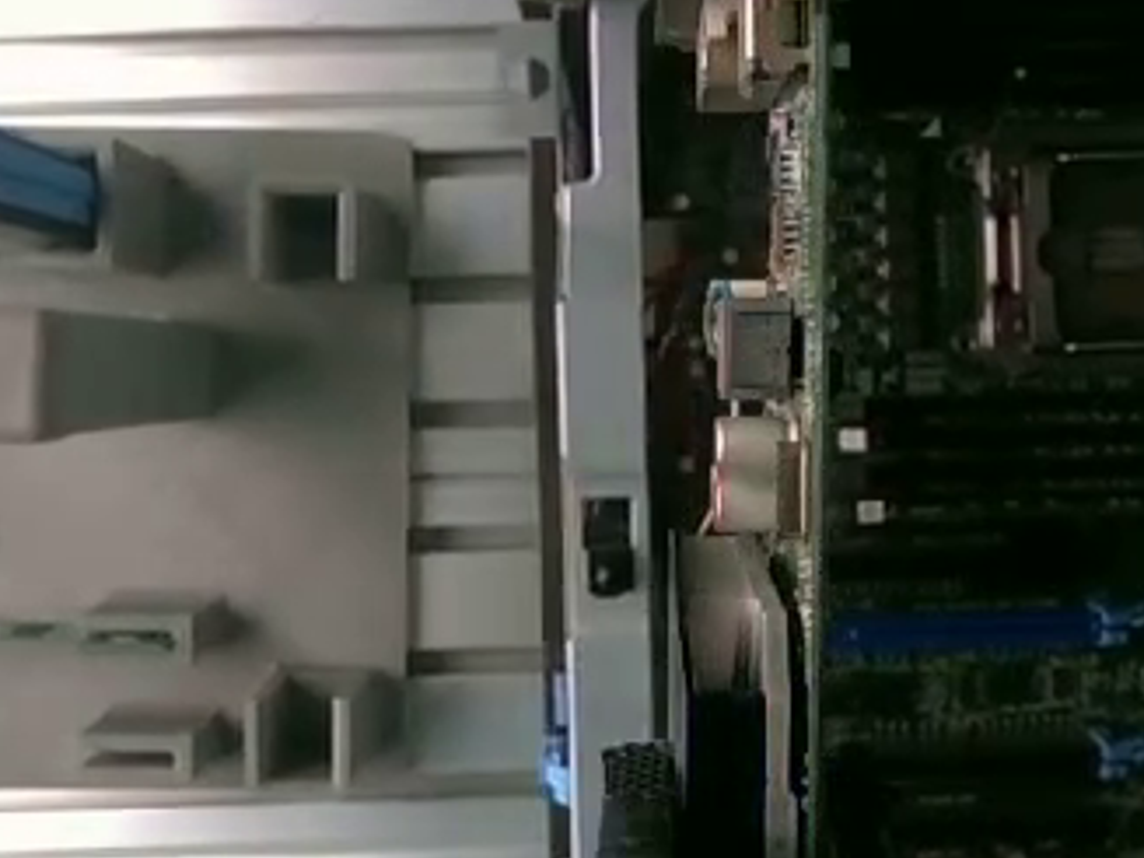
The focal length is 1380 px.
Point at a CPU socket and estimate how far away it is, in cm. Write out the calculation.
Position in the image: (1114, 222)
Edge pixels: (1111, 126), (1117, 357)
Apparent span = sqrt((1117 - 1111)^2 + (357 - 126)^2) = 231 px
Real span ≈ 7.2 cm
Depth = focal length * real span / apparent span = 1380 * 7.2 / 231 = 43.0 cm
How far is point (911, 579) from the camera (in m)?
0.427
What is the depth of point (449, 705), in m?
0.442
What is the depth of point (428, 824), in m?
0.442
